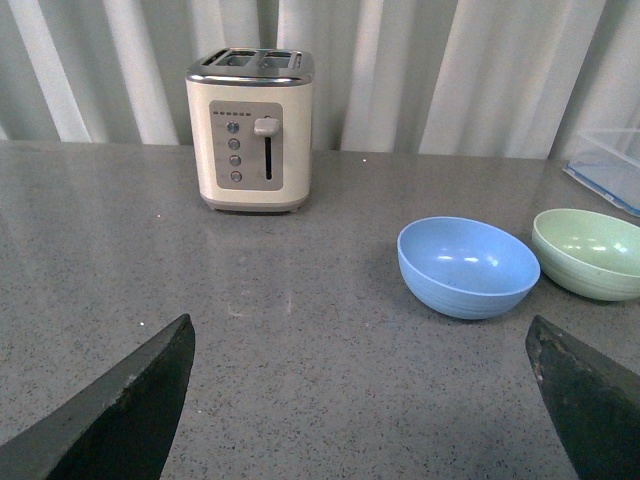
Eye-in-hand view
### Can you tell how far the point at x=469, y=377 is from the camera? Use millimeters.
327

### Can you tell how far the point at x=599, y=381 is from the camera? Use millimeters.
77

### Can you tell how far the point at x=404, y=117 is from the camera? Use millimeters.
763

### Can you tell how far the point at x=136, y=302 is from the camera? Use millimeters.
387

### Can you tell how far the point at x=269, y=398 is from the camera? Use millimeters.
303

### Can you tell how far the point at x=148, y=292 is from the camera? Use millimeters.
401

